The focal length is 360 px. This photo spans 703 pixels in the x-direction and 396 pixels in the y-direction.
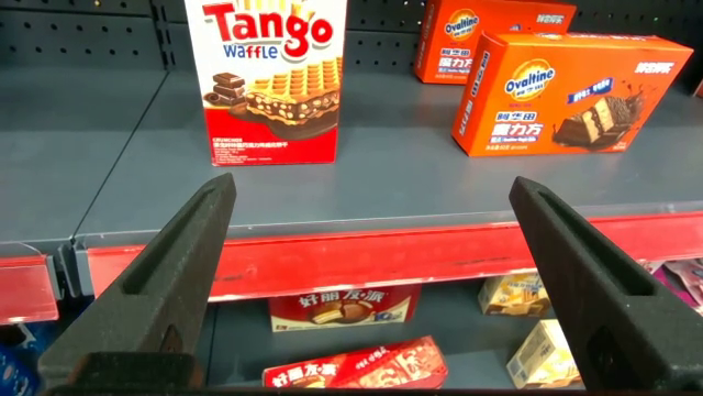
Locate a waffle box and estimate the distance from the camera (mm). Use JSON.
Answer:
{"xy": [267, 76], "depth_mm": 268}

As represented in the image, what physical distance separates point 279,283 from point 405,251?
94 mm

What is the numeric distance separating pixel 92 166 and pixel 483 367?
2.169ft

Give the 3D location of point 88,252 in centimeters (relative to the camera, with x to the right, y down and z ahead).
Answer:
(-16.0, 3.3, 21.7)

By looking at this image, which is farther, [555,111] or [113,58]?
[113,58]

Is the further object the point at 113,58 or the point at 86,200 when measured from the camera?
the point at 113,58

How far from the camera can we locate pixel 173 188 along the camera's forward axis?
264 mm

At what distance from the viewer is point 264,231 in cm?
24.3

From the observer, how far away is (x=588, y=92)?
321 millimetres

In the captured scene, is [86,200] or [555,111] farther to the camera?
[555,111]

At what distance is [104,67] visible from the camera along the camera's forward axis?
1.446ft

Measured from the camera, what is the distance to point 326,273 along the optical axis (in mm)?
257

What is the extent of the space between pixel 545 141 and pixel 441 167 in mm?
112

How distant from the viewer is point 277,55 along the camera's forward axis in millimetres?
262

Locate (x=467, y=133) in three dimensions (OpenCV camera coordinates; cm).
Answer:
(11.1, -6.1, 33.8)

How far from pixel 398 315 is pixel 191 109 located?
20.06 inches

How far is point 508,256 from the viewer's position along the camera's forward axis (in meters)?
0.29

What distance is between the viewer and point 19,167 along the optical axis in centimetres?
26.9
